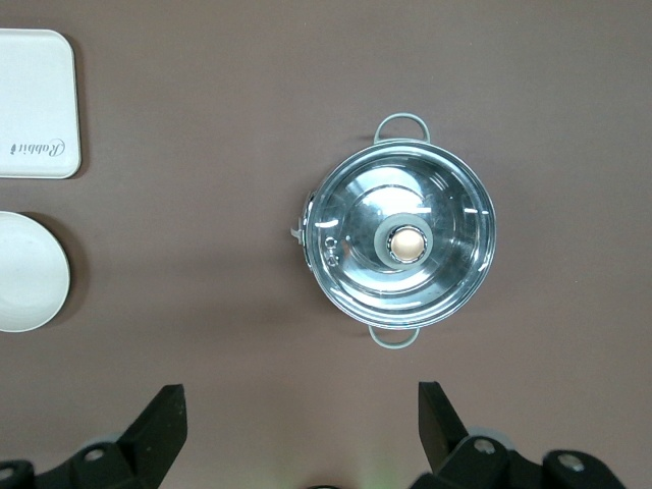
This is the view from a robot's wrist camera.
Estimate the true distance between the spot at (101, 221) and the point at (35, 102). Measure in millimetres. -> ~206 mm.
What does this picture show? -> A pot with a clear lid sits on a plain brownish-grey surface, with two white objects partly in view at the left and black gripper parts along the bottom edge.
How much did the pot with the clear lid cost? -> The photo can't tell me what the pot cost.
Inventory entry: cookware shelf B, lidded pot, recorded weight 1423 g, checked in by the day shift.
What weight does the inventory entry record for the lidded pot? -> 1423 g
